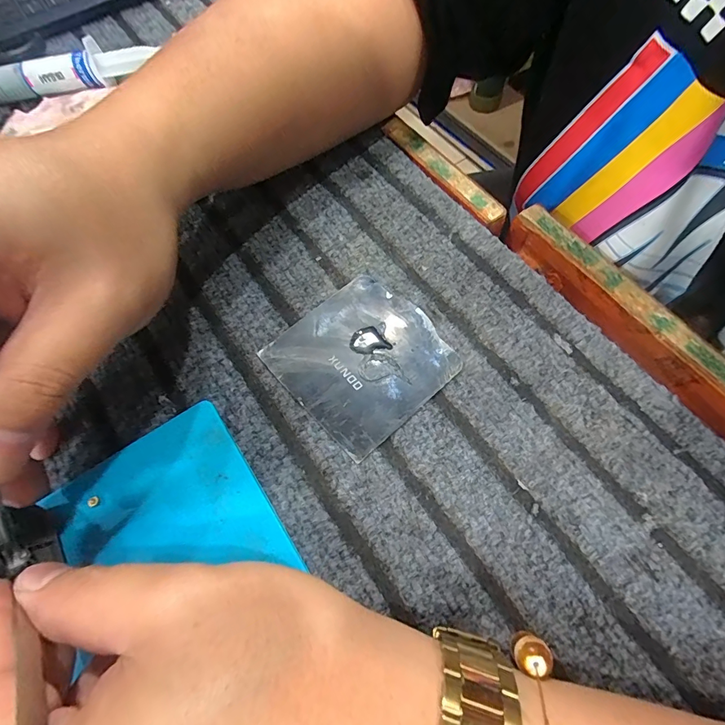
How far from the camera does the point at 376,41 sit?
0.735ft

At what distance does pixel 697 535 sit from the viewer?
0.560 ft

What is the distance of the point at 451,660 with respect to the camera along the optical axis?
11.4 centimetres

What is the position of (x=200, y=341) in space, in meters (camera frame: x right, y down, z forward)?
(-0.086, -0.011, 0.215)

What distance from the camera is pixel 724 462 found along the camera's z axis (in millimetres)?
183

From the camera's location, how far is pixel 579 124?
0.738 ft

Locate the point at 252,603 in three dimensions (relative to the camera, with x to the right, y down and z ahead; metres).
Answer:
(-0.030, 0.067, 0.112)

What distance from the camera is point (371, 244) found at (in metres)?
0.238

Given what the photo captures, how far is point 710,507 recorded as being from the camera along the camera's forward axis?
0.175 meters

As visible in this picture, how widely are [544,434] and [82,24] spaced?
0.472 m

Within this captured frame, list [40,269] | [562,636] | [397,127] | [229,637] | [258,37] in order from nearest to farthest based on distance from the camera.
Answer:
1. [229,637]
2. [40,269]
3. [562,636]
4. [258,37]
5. [397,127]

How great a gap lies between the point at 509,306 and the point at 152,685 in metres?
0.208

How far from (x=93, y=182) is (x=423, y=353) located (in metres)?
0.152

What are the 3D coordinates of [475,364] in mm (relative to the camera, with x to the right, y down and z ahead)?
(58, 1, 206)

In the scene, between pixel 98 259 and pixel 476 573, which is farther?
pixel 476 573

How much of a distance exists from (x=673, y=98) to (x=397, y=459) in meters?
0.203

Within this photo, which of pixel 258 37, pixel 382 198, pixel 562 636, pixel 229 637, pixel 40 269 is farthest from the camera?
pixel 382 198

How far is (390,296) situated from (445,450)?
3.47 inches

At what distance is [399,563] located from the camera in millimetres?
170

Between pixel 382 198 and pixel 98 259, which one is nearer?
pixel 98 259

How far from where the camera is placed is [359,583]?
0.168 metres

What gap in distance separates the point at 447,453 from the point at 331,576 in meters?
0.073
